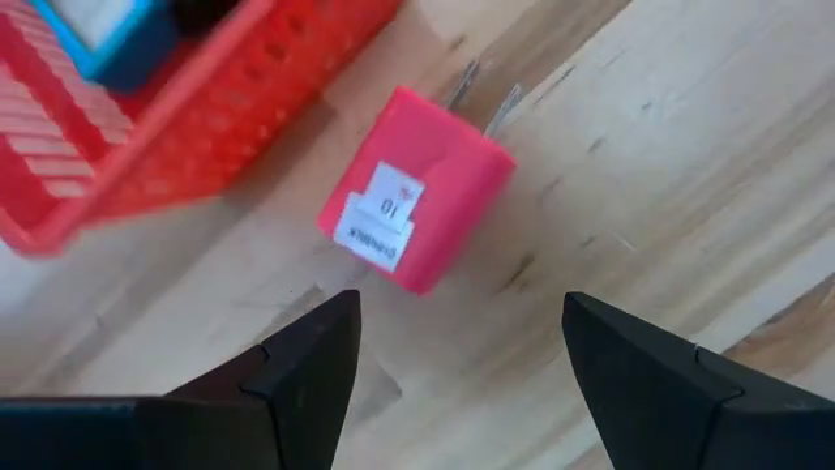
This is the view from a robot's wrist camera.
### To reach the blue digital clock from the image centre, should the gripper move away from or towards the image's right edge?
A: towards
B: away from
B: away from

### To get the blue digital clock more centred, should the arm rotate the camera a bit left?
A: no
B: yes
B: yes

